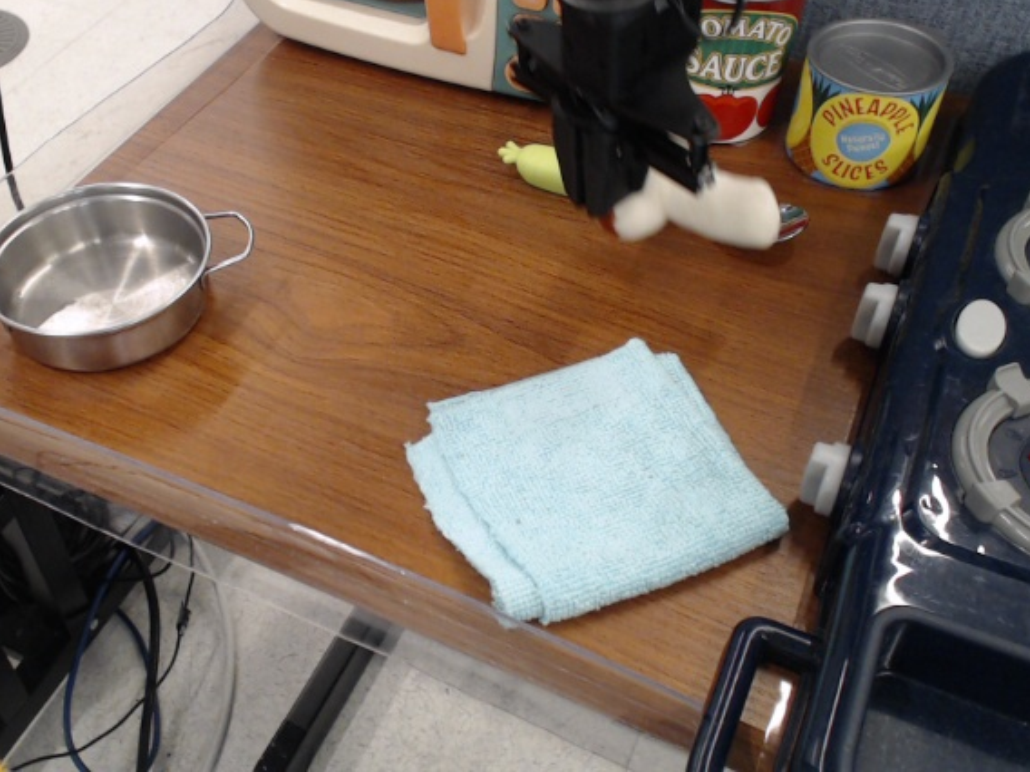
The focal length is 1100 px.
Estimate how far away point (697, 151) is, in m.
0.39
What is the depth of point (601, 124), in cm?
42.4
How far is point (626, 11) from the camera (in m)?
0.37
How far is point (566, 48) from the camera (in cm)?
40.1
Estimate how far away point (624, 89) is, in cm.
39.8
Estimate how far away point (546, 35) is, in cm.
42.7
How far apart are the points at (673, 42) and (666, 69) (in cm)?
1.0
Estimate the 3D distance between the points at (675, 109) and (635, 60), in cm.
2.2
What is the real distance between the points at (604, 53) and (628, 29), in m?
0.01
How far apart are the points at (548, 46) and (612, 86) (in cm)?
4.2
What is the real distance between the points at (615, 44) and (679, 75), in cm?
3.7
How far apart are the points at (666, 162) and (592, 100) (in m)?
0.04
